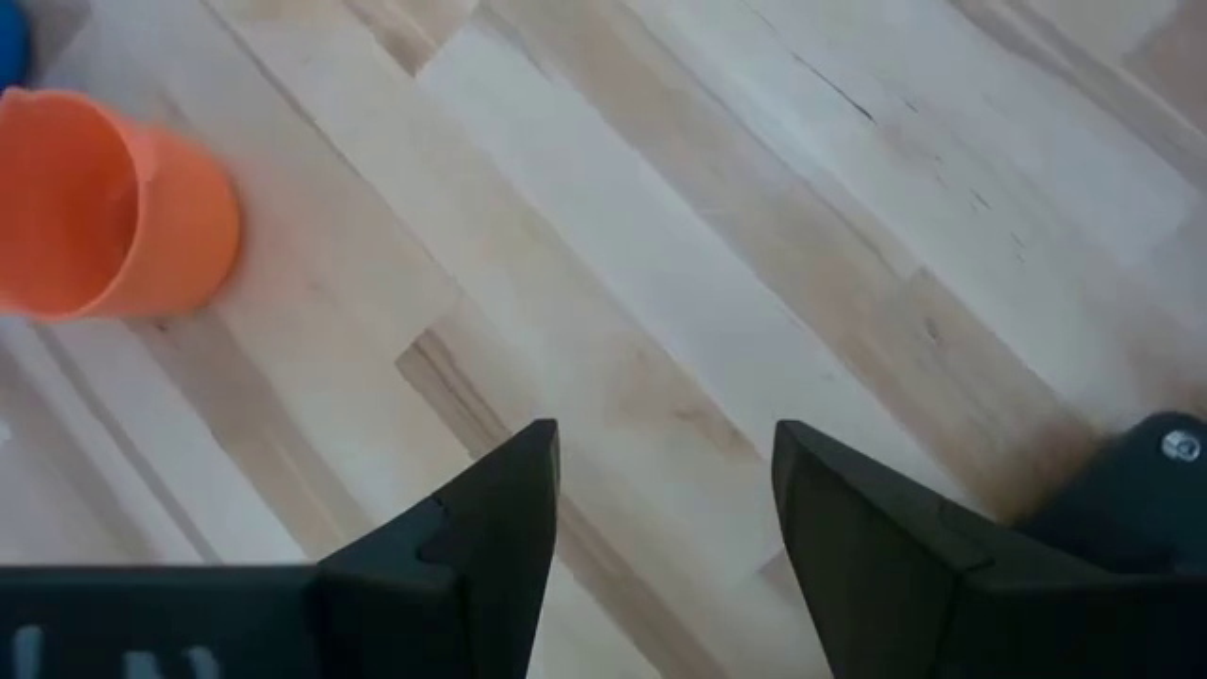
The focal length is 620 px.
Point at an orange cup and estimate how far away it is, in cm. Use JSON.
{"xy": [119, 208], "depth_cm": 27.5}
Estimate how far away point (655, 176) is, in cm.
23.3
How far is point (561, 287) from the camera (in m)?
0.241
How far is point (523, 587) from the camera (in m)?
0.081
